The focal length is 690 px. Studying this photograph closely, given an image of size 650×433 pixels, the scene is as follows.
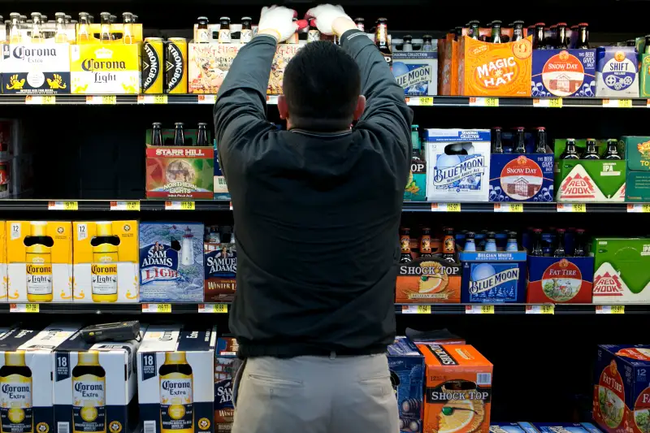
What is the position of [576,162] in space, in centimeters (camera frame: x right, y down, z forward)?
(123, -26, 338)

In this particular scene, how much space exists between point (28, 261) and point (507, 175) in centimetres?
236

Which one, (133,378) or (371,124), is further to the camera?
(133,378)

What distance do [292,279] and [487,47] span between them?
1986mm

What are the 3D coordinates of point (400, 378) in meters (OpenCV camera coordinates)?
(0.36, 0.76, 3.24)

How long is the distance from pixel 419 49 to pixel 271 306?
6.85 ft

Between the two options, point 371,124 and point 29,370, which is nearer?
point 371,124

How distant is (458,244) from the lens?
3.54 meters

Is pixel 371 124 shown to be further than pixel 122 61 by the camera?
No

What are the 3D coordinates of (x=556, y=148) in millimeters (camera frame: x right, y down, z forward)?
(1163, -343, 3479)

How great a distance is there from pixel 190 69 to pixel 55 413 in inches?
67.4

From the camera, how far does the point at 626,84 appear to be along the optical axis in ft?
11.1

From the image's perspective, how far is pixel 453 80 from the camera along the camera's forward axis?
337cm

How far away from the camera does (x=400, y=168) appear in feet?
5.96

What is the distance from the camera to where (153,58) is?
3250mm

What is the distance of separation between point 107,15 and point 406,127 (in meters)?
2.00

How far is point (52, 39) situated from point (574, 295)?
2833mm

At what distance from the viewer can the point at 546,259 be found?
3424 millimetres

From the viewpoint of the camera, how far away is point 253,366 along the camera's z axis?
6.05ft

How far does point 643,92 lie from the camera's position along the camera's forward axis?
11.2 ft

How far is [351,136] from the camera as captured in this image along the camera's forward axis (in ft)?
5.75
